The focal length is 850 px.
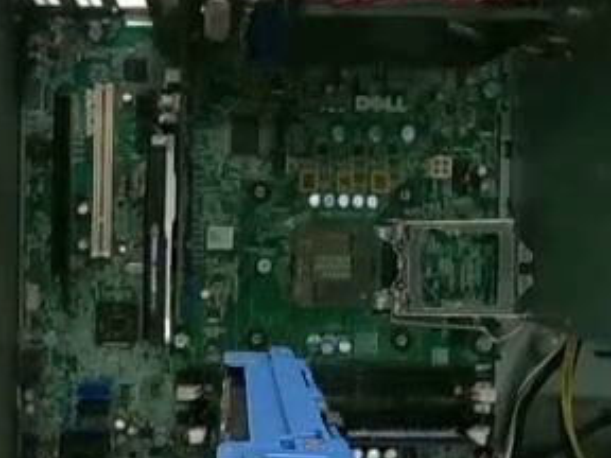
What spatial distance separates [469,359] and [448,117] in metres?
0.125

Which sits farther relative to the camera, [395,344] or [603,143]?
[395,344]

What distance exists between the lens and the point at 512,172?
1.474 feet

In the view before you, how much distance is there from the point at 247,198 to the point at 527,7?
0.589 feet

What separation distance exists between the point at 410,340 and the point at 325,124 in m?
0.120

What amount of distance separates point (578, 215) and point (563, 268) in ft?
0.087

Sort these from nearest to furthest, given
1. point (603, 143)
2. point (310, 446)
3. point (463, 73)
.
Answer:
point (310, 446)
point (603, 143)
point (463, 73)

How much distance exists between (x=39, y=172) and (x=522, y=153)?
0.805 ft

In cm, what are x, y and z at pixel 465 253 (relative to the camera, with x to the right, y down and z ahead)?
(8.2, 1.3, 44.2)

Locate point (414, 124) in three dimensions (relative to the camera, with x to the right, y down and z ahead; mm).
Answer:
(55, -54, 440)

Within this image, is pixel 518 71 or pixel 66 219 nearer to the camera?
pixel 66 219

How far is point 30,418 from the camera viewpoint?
16.35 inches

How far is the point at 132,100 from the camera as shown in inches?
16.49

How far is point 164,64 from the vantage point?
1.390 feet

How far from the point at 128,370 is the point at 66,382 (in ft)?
0.104

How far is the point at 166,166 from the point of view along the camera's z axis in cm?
35.7

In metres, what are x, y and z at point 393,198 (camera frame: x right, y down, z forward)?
(0.044, -0.016, 0.439)

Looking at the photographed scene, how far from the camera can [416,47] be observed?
0.351 metres

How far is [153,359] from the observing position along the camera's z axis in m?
0.425

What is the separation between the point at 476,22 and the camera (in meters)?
0.322

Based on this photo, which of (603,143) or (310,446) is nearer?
(310,446)

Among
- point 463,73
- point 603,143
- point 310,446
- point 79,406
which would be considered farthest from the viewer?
point 463,73

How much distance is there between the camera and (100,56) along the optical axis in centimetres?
42.0
